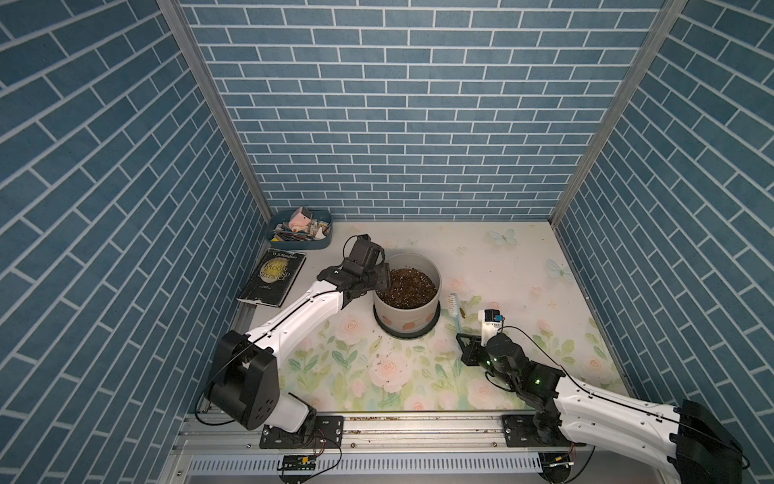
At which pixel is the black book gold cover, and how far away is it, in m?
(271, 282), 1.019 m
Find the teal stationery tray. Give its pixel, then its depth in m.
(288, 230), 1.150 m
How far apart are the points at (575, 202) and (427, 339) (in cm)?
77.7
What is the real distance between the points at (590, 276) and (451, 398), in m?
0.66
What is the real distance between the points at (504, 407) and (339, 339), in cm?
50.3
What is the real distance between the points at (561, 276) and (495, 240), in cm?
26.5
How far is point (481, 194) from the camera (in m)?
1.17
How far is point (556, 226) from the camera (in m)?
1.27
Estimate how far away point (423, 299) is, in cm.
88.6
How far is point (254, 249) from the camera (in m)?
1.14
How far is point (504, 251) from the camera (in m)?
1.16
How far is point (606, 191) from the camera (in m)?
0.96
